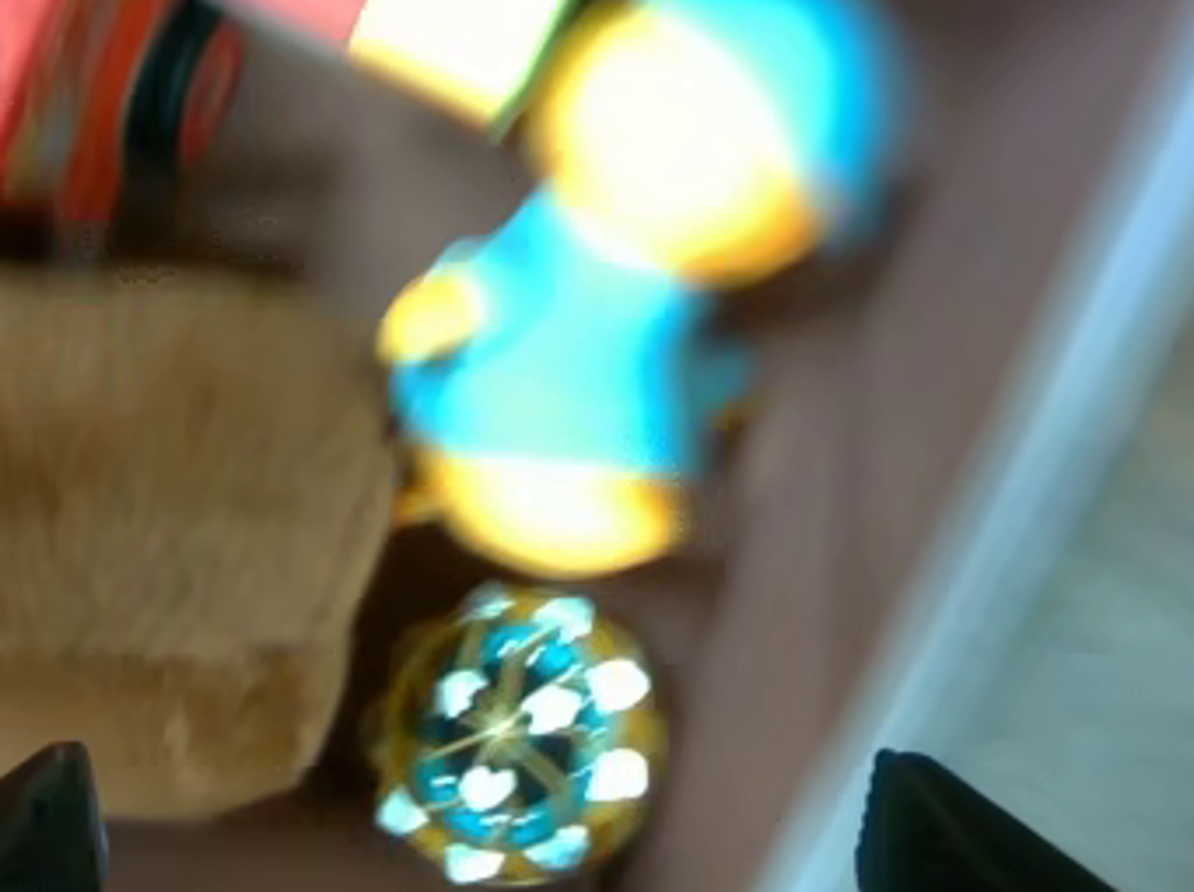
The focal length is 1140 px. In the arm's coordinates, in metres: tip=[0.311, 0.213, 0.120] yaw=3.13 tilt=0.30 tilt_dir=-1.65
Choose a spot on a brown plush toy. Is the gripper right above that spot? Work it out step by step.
Brown plush toy: at (47, 470)
Going straight down, the gripper lands at: (481, 533)
Error right in the image ≈ -0.059 m
Error up in the image ≈ 0.015 m
Image right, in the arm's axes = (cos(yaw), sin(yaw)) = (cos(3.13), sin(3.13)) = (-1.000, 0.012)
Image up, in the arm's axes = (-sin(yaw), cos(yaw)) = (-0.012, -1.000)
Move = error right × image right + error up × image up = -0.059 × (-1.000, 0.012) + 0.015 × (-0.012, -1.000) = (0.059, -0.016) m
Goal = tip + move = (0.311, 0.213) + (0.059, -0.016) = (0.370, 0.197) m
Distance to move = √(0.059² + (-0.016)²) = 0.061 m
Lined up (within 0.02 m)? 0.061 ≥ 0.02, so no
